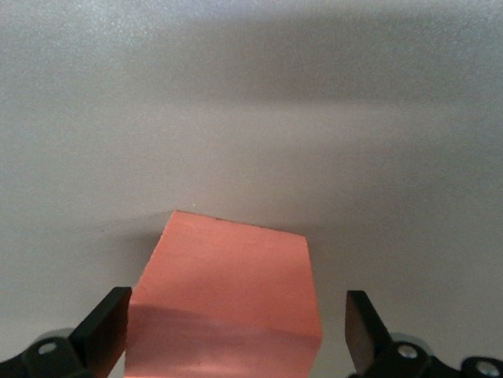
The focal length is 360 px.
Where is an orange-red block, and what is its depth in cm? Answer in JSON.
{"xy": [223, 308], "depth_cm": 11.5}
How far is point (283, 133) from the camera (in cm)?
15.0
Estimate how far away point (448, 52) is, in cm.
13.8
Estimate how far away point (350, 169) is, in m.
0.16
